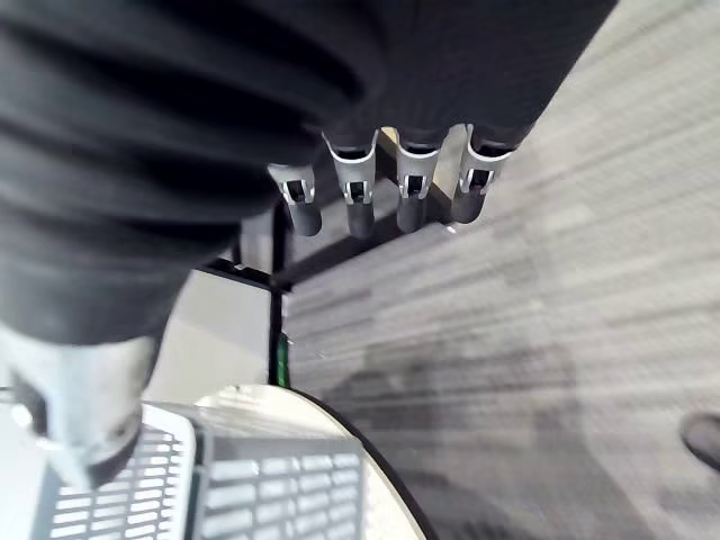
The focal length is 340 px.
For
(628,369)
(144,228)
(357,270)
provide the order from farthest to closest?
(357,270), (628,369), (144,228)

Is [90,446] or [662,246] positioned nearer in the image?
[90,446]

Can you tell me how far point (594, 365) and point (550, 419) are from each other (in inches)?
4.35

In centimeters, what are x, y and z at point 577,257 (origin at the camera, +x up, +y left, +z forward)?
(4.5, -39.3, 58.9)

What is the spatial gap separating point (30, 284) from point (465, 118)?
0.100m

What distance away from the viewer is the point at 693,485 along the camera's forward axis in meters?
0.439

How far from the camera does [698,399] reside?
0.458m

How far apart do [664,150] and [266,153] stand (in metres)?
0.752

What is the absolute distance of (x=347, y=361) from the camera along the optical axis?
0.868 metres

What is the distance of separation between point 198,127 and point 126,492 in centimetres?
48.5

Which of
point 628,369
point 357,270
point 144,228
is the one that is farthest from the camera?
point 357,270

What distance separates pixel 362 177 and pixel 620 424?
1.940ft

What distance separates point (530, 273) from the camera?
627 millimetres

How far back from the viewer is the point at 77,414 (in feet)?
0.390

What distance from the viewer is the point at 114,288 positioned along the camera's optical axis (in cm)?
7.6

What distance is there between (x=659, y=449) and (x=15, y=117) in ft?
2.260

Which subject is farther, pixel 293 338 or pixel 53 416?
pixel 293 338

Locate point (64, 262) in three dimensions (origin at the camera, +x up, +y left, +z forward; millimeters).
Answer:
(4, 55, 65)

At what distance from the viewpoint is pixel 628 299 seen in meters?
0.532

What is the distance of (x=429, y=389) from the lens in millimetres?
705

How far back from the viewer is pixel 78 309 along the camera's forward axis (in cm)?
8.2

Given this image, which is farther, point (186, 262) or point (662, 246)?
point (662, 246)

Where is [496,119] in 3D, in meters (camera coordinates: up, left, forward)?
(0.036, -0.032, 0.074)
